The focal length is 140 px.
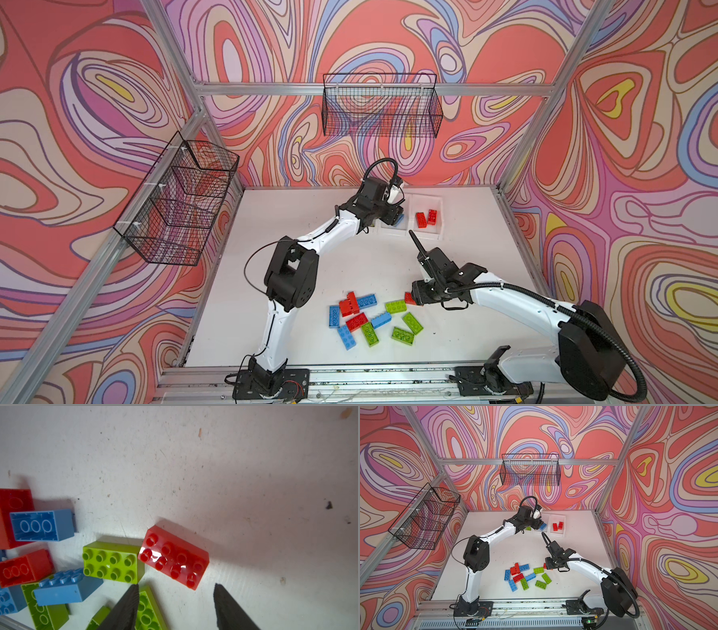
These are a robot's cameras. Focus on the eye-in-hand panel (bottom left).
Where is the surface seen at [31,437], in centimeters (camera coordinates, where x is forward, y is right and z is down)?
(15.4, -17.8, -9.1)

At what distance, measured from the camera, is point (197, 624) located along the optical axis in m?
0.15

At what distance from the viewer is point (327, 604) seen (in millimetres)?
129

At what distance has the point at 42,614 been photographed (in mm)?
167

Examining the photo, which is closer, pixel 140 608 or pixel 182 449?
pixel 182 449

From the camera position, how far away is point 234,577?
5.52 inches

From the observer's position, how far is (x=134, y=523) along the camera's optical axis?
0.15 m

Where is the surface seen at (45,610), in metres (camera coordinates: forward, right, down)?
(0.166, -0.169, 0.109)

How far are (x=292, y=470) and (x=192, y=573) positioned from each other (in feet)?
0.40

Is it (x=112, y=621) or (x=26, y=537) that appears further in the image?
(x=26, y=537)

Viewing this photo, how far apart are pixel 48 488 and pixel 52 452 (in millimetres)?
41

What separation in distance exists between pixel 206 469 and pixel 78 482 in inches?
5.76

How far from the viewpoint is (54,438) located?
14.9cm

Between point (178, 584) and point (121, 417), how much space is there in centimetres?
17.5

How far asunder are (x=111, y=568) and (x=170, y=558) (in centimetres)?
6.5

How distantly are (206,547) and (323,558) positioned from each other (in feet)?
0.33

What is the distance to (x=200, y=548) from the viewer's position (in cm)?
14.1

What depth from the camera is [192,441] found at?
126mm

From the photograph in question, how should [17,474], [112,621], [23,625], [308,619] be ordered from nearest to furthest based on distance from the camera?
[112,621] → [308,619] → [17,474] → [23,625]

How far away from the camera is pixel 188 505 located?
0.14 metres

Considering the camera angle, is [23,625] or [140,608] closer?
[140,608]

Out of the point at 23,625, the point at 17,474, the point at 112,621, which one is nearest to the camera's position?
the point at 112,621

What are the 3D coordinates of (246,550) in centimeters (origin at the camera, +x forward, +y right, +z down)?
(13.4, 6.5, 2.9)
